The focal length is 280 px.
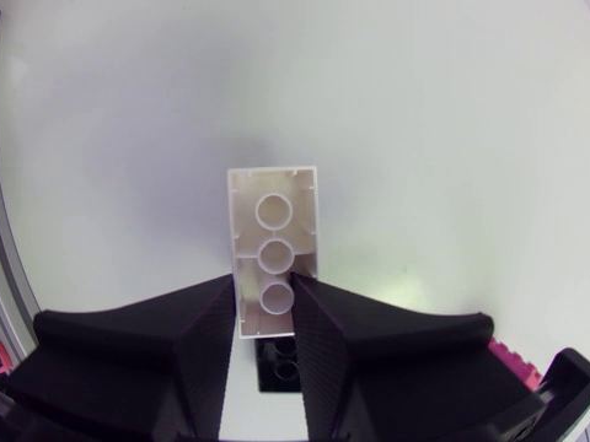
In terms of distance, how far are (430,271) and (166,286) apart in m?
0.160

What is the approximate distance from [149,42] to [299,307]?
19.3 cm

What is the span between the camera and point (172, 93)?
5.85 inches

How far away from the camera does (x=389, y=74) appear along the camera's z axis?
14.8cm

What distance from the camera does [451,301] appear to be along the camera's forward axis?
0.155 m

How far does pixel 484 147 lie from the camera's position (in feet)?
0.492

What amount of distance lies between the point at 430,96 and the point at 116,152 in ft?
0.671

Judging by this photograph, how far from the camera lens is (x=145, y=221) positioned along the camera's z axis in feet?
0.501

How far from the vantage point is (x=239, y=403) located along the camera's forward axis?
15.9cm

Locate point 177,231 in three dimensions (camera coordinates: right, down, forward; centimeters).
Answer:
(-6.8, 0.7, 15.3)

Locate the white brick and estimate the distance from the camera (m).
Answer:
(273, 240), 0.118 m

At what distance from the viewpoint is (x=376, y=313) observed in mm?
68

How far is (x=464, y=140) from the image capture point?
15.0 centimetres

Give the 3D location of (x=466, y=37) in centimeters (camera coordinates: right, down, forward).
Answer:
(13.3, -13.3, 14.6)

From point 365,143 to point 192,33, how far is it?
0.438 feet
